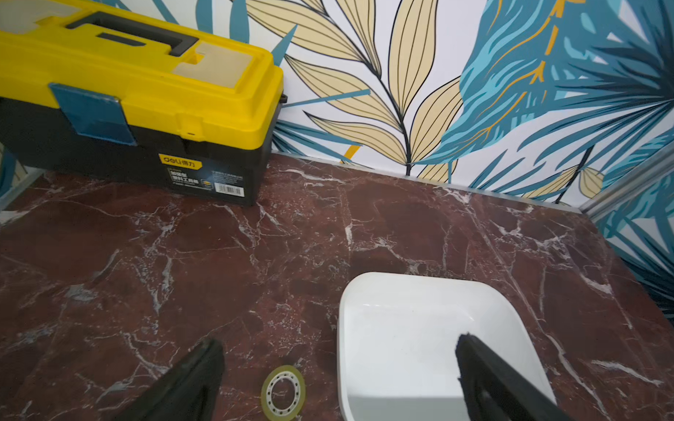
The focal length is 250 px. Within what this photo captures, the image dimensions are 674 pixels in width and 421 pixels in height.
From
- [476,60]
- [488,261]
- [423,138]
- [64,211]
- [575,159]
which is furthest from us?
[575,159]

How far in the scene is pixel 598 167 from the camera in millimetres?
577

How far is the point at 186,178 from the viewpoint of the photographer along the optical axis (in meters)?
0.36

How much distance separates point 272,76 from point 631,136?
2.444 feet

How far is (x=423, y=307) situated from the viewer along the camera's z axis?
14.45 inches

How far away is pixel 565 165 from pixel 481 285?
1.500 feet

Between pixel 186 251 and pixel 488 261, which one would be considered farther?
pixel 488 261

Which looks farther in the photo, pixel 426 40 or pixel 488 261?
pixel 488 261

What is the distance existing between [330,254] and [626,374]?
0.50m

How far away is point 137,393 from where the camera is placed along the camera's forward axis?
24.9 centimetres

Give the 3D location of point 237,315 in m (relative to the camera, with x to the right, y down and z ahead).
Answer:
(-0.124, 0.123, 0.310)

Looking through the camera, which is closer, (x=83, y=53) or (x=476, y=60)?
(x=83, y=53)

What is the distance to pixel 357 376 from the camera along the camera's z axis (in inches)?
11.74

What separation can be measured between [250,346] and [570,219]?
75.7 centimetres

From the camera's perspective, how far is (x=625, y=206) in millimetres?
608

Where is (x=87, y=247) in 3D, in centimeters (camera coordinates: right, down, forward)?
(-31.8, 4.4, 31.7)

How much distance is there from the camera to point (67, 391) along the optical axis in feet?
0.78

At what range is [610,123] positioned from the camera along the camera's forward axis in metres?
0.50

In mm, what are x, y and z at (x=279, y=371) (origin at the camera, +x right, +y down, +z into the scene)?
(-63, 164, 271)

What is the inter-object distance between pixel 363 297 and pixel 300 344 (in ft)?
0.33

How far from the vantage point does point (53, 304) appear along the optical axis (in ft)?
0.90

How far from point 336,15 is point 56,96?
348 millimetres

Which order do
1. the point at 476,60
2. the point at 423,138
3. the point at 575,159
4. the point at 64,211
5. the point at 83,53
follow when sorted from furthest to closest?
the point at 575,159, the point at 423,138, the point at 476,60, the point at 64,211, the point at 83,53
